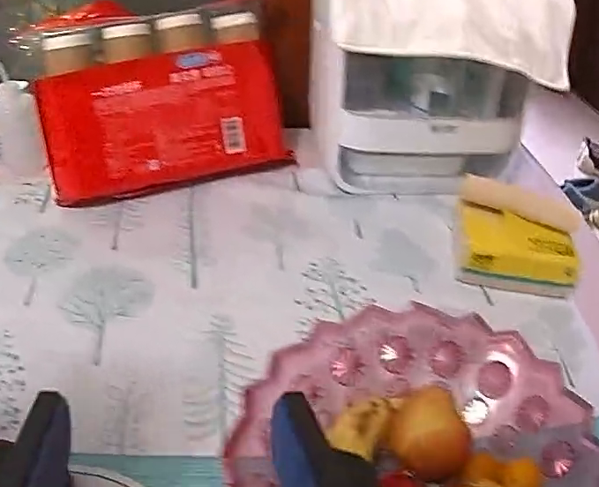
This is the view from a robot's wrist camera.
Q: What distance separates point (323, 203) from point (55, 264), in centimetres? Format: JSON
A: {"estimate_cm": 31.7}
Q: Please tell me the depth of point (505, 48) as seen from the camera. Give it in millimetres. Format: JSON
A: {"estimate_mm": 524}
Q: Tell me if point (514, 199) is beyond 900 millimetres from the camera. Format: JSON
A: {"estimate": false}
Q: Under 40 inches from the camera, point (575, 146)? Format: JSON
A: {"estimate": false}
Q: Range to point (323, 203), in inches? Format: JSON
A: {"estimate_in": 25.4}
